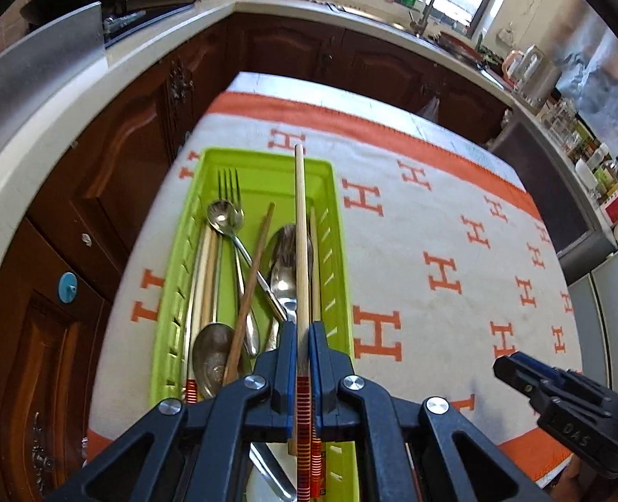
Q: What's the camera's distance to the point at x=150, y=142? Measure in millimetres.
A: 399
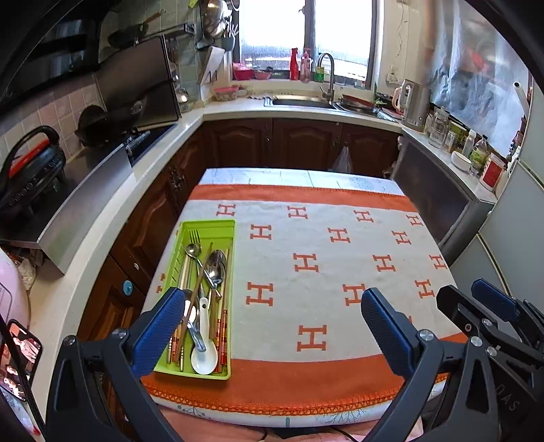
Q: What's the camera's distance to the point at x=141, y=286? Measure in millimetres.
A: 481
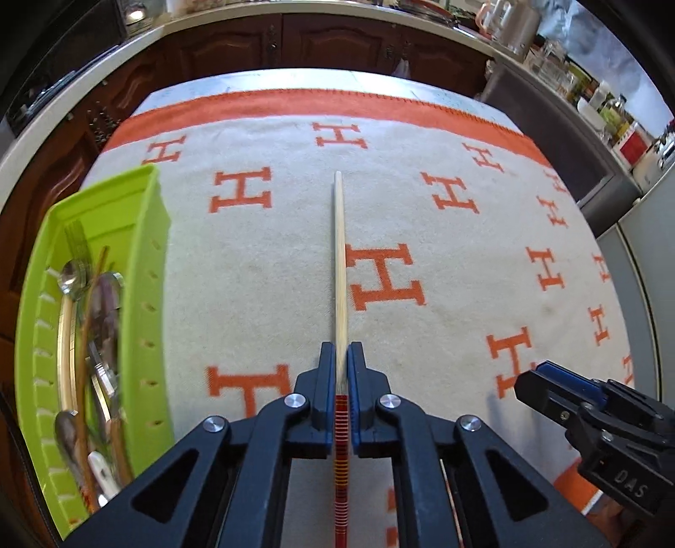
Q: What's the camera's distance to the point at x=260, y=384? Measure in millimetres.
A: 127
